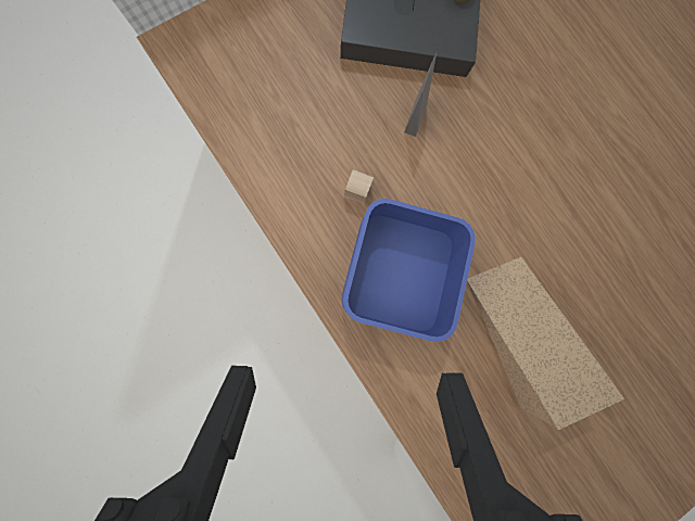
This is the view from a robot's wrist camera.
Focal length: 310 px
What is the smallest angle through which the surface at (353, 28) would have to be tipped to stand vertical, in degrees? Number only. 90
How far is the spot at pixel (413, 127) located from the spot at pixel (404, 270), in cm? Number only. 17.0
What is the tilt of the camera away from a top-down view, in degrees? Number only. 7
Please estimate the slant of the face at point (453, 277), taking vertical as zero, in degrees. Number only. 0
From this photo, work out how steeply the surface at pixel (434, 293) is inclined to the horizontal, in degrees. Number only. 1
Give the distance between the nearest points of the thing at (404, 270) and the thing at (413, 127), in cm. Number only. 10.4
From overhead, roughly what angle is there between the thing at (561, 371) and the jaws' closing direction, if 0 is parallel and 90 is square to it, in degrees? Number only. 67
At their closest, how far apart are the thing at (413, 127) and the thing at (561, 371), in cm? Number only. 18.4
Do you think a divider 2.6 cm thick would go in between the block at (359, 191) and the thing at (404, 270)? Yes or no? No
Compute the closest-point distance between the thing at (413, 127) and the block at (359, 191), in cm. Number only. 8.0
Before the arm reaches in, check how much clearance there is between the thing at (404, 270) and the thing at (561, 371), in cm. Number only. 2.1
